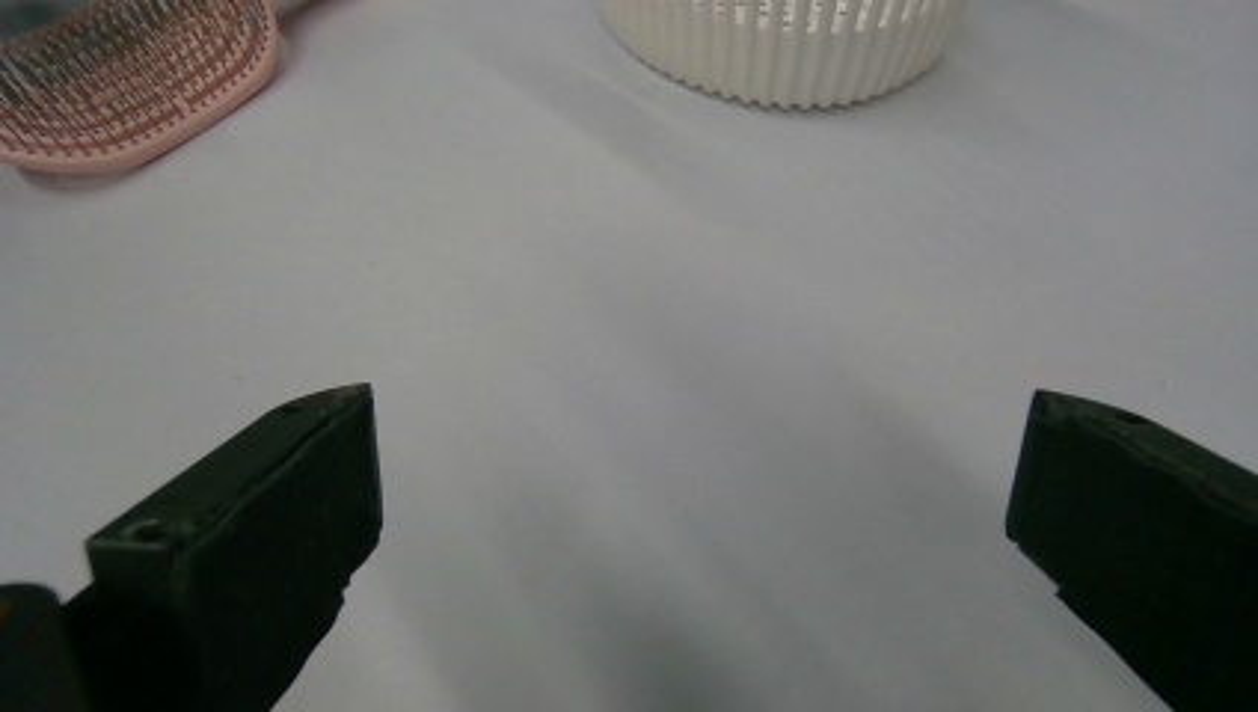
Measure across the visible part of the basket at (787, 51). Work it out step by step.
True size ≈ 11.4 cm
Edges: (633, 54), (942, 54)
Size in pixels = 942 - 633 = 309 px
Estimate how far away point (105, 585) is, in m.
0.06
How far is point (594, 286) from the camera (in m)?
0.20
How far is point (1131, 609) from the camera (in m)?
0.07
